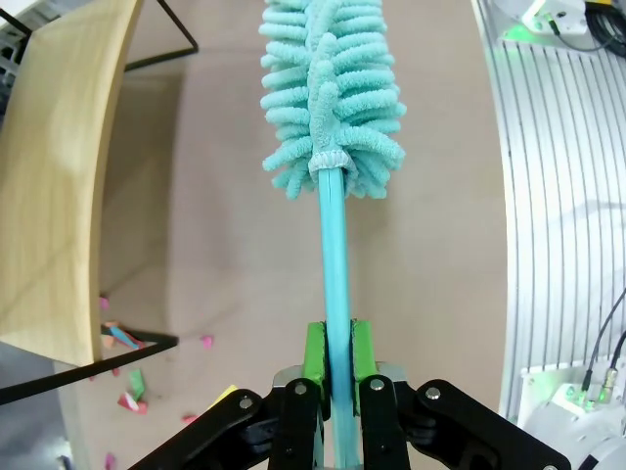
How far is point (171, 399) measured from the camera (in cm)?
40.4

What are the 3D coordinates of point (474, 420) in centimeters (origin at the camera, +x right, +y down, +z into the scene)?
(4.4, 5.0, 8.3)

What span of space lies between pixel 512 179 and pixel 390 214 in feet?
0.906

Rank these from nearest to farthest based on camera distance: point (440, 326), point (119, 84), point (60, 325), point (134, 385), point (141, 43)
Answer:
point (60, 325)
point (119, 84)
point (440, 326)
point (134, 385)
point (141, 43)

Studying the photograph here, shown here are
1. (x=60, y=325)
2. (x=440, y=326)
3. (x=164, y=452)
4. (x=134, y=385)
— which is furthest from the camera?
(x=134, y=385)

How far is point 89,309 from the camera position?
25.6 cm

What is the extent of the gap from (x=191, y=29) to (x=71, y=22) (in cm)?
19.4

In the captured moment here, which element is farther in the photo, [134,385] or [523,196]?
[523,196]

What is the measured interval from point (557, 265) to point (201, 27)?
0.669 metres

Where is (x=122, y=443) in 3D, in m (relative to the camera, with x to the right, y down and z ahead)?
(-0.288, 0.298, 0.409)

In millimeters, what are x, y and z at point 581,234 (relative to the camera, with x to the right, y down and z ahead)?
(449, -11, 487)

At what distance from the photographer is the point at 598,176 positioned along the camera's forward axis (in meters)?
0.489

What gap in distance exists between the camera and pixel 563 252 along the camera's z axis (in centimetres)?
49.0

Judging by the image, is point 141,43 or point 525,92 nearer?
point 141,43

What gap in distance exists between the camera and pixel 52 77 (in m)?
0.286

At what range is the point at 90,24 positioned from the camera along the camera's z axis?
11.23 inches

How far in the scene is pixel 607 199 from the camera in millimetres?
483

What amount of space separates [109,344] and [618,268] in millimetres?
833

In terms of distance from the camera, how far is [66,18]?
29.5 centimetres

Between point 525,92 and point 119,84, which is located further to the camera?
point 525,92

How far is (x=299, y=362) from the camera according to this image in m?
0.389

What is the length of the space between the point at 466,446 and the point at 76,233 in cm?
31.7

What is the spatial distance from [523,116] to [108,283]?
0.709m
